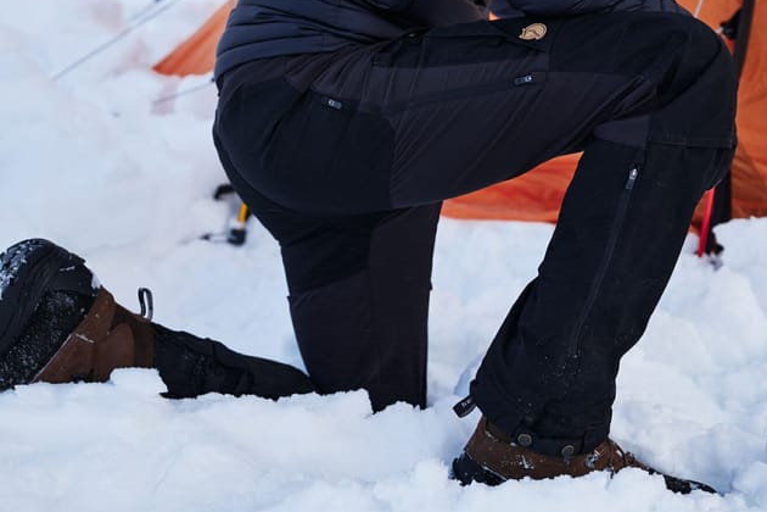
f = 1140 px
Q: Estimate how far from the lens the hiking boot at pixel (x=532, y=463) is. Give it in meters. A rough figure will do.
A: 1.3m.
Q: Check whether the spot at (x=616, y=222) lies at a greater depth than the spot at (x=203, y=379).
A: No.
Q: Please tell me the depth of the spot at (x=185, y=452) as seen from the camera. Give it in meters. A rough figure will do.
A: 1.3m.
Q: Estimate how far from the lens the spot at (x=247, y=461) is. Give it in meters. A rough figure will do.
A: 1.3m.
